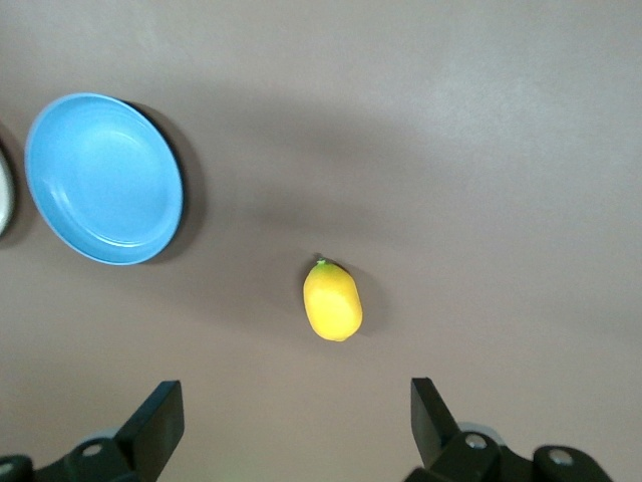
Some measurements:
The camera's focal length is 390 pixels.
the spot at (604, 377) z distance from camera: 17.0 inches
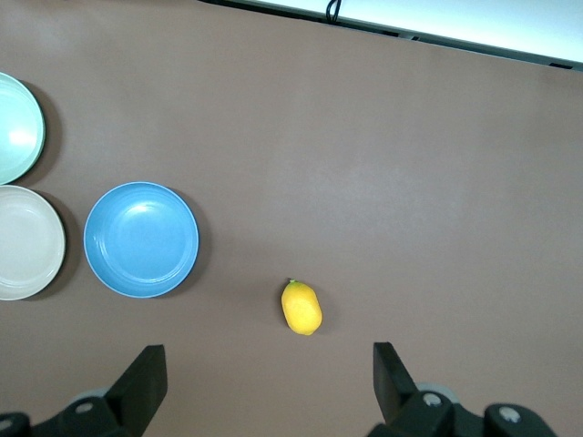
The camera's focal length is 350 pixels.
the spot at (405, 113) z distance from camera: 23.8 inches
